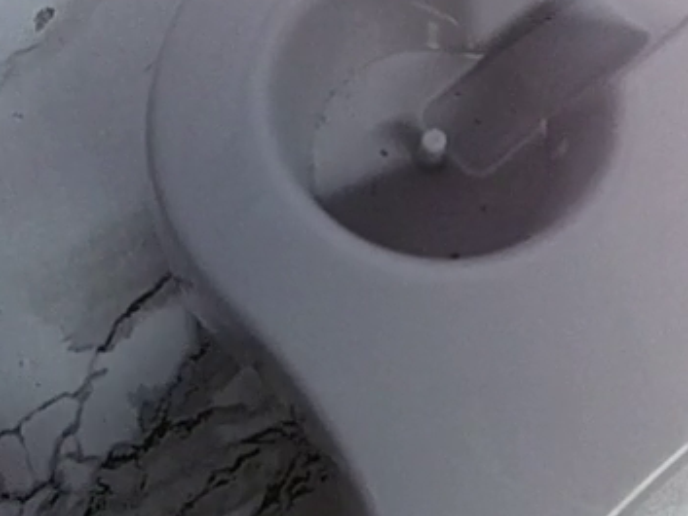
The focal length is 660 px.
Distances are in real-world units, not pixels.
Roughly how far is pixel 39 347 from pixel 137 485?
33mm

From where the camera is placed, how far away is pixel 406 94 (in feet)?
0.40

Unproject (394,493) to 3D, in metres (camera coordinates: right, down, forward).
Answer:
(0.005, 0.022, 0.058)

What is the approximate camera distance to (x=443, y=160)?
4.67 inches

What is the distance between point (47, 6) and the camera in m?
0.14

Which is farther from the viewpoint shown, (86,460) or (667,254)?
(86,460)

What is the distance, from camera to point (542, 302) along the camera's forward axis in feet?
0.20

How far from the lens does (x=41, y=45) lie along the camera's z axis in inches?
5.24

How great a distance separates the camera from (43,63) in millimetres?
132

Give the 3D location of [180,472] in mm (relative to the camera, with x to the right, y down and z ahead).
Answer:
(-31, 39, 116)

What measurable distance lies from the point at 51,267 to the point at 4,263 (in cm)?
1.1

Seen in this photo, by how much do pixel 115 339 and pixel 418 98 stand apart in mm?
73

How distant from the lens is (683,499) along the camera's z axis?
103 mm

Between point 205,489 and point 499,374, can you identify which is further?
point 205,489

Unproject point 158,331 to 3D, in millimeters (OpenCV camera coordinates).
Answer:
(-35, 13, 121)

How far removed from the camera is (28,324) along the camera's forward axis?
121 millimetres

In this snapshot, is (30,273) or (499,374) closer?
(499,374)

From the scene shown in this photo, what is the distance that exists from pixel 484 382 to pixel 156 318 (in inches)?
3.12

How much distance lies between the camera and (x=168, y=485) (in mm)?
115

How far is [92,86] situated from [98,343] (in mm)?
54
